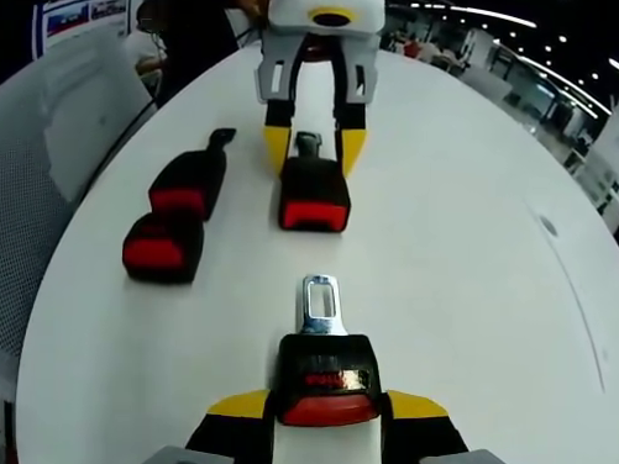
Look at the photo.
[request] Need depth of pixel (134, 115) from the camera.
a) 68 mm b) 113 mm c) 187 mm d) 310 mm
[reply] d)
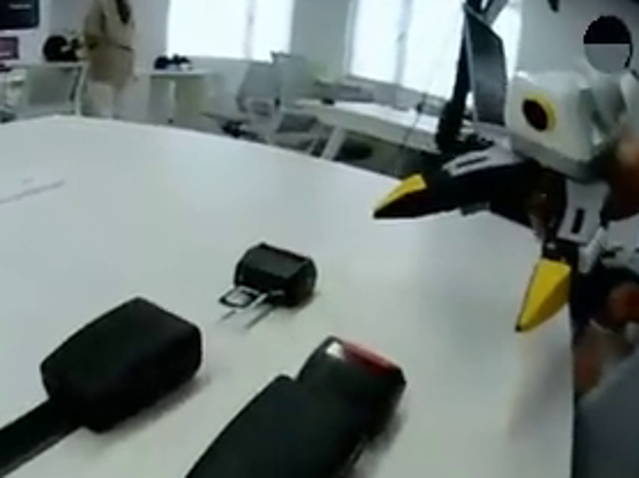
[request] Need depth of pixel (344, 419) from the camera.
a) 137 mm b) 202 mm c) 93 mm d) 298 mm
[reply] b)
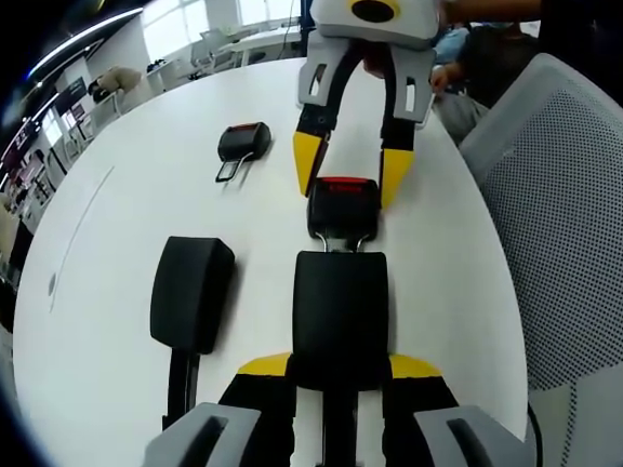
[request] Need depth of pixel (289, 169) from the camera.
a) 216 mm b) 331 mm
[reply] a)
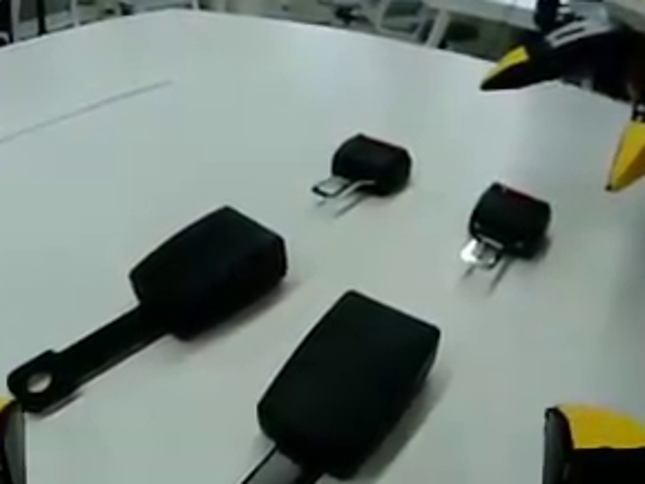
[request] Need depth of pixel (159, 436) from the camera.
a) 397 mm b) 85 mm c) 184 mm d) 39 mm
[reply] c)
